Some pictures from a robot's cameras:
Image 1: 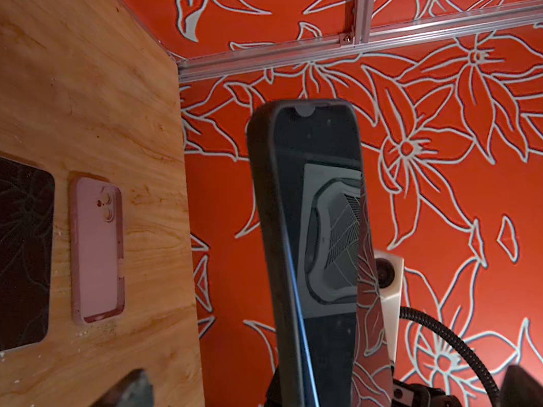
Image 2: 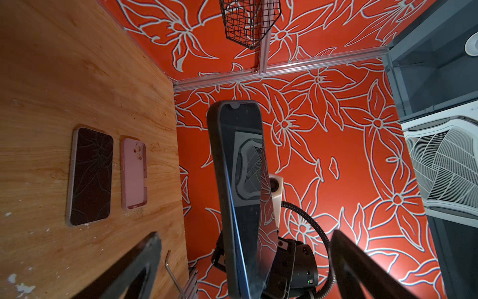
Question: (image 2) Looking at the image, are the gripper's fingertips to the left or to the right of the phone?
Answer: right

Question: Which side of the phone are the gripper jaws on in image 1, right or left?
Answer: right

